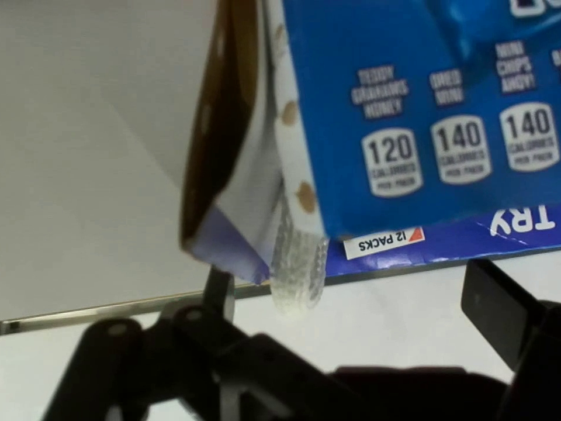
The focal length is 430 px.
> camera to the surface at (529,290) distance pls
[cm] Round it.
approx. 26cm
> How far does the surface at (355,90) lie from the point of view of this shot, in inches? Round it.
approx. 4in
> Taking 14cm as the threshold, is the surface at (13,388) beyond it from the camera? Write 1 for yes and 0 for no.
1
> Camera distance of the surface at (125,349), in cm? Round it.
approx. 10cm
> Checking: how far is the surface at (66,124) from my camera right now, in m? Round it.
approx. 0.28m
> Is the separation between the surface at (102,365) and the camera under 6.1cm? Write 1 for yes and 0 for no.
0
